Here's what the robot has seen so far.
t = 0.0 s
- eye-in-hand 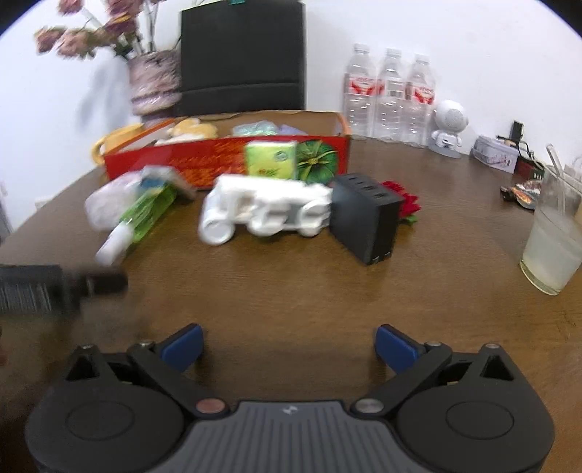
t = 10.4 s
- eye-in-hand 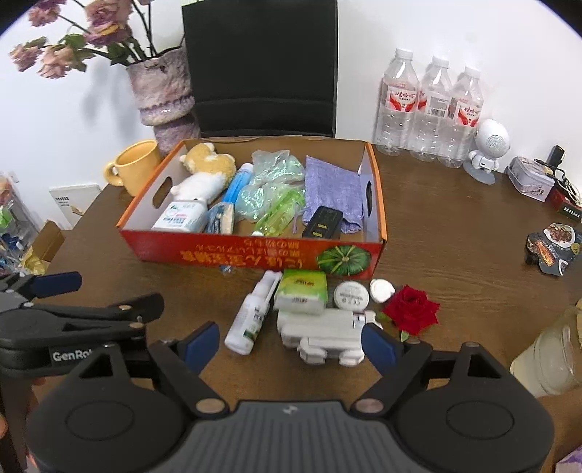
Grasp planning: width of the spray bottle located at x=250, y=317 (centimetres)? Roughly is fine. approximately 3 cm
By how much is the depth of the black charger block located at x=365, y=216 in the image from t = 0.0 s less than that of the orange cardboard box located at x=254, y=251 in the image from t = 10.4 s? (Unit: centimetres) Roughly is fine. 10 cm
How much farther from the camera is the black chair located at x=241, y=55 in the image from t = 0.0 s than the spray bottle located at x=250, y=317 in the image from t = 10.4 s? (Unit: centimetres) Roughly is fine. 13 cm
